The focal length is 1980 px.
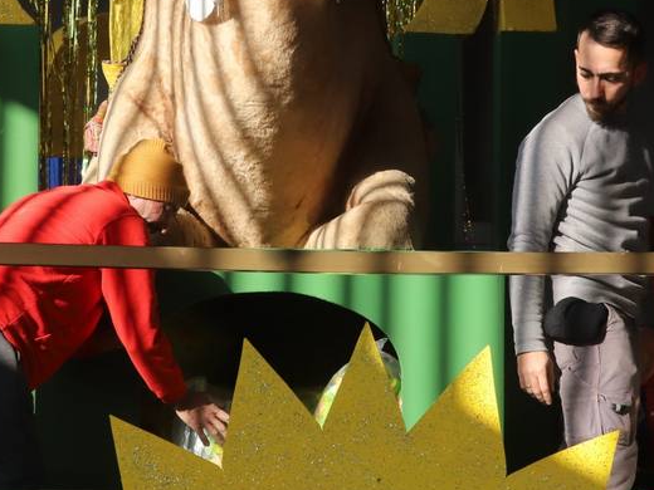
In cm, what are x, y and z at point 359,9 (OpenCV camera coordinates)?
(8, -58, 484)

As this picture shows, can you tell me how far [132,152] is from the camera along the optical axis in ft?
15.2

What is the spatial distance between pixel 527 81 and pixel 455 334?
6.01 ft

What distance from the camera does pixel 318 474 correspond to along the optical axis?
3.26 metres

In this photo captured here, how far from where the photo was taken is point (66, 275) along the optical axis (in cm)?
420

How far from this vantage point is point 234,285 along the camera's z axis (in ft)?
14.3

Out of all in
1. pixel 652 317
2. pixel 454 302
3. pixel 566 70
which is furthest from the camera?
pixel 566 70

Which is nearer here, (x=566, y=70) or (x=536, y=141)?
(x=536, y=141)

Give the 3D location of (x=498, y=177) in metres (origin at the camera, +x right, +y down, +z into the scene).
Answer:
(0.49, -0.19, 5.68)

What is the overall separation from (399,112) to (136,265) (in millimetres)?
1740

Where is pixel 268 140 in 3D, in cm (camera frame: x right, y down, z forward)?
(-14, -24, 461)

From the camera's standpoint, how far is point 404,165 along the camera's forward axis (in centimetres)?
487

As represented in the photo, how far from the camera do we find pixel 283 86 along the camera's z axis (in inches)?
180

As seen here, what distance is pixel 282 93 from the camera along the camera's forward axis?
4572 millimetres

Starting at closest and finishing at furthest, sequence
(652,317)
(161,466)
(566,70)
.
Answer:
(161,466), (652,317), (566,70)

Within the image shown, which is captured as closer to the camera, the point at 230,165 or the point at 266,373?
the point at 266,373

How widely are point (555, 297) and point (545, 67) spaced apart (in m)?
1.45

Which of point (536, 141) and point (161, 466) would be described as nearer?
point (161, 466)

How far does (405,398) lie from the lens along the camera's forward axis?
3.99 meters

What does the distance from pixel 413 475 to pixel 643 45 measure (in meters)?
1.53

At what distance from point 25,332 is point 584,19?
1970 mm

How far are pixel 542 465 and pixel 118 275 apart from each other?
1155 millimetres

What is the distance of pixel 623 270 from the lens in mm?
3398
